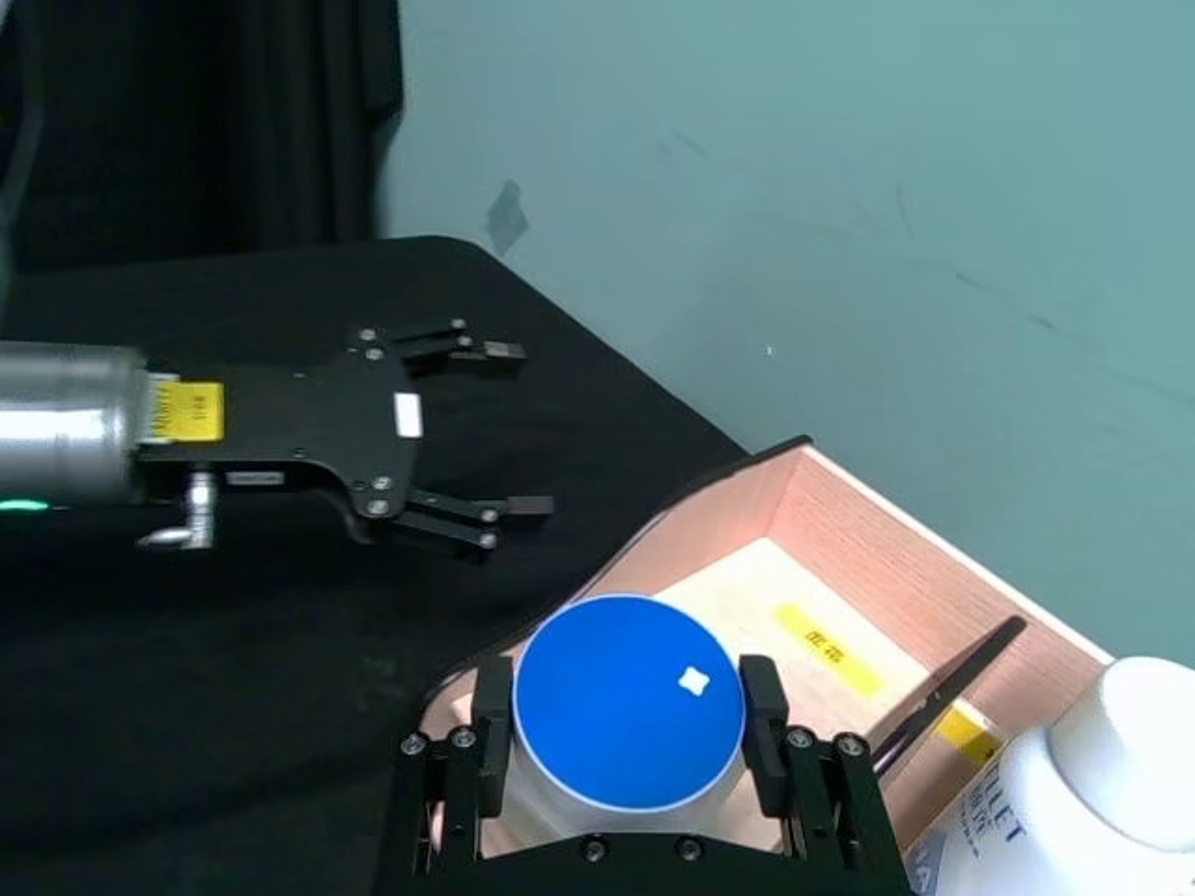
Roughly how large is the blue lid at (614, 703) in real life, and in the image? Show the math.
Real size ≈ 4.6 cm
Opposite edges: (514, 703), (744, 703)
Size in the image = 744 − 514 = 230 px
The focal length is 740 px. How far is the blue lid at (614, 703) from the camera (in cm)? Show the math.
Depth = focal length × real size ÷ size in the image = 740 × 4.6 ÷ 230 = 14.8 cm
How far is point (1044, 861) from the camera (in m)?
0.172
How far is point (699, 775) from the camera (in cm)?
14.0
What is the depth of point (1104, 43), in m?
0.331
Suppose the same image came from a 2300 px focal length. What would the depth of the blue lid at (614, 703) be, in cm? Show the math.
Depth = focal length × real size ÷ size in the image = 2300 × 4.6 ÷ 230 = 46.0 cm
